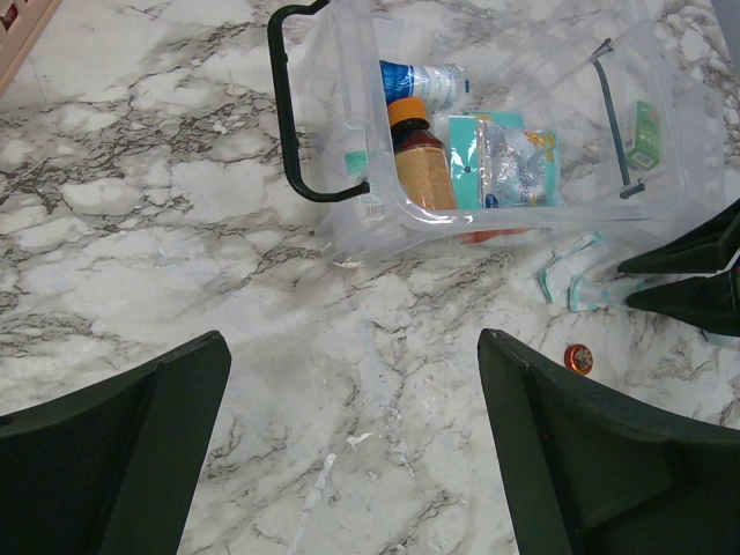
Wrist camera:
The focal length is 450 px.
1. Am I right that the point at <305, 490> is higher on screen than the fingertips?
No.
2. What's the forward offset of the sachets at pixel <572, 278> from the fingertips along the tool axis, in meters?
The sachets at pixel <572, 278>: 0.173 m.
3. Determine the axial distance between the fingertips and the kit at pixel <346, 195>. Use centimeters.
Something like 9.9 cm.
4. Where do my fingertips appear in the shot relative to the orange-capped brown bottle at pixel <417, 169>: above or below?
The fingertips appear below the orange-capped brown bottle at pixel <417, 169> in the shot.
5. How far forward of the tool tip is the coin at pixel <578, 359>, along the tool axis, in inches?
About 4.3 in along the axis.
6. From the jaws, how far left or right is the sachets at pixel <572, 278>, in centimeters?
18.2 cm to the right to line up with the sachets at pixel <572, 278>.
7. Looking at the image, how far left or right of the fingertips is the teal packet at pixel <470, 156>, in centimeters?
I'd say 7.8 cm to the right.
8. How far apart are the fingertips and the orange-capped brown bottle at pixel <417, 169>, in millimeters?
It measures 180 mm.
